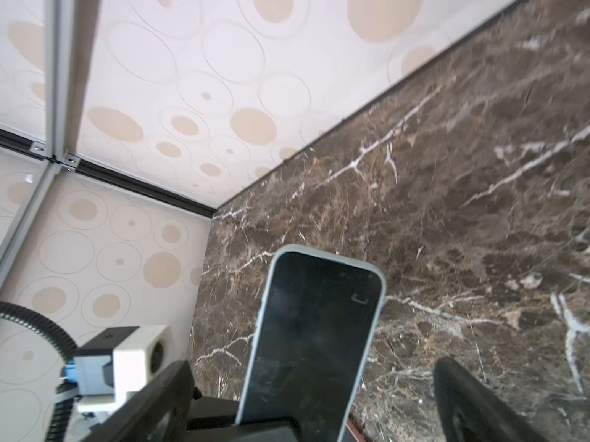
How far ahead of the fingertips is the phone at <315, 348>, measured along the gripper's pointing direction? Around 5.3cm
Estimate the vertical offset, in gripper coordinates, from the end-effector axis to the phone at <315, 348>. Down 5.3cm
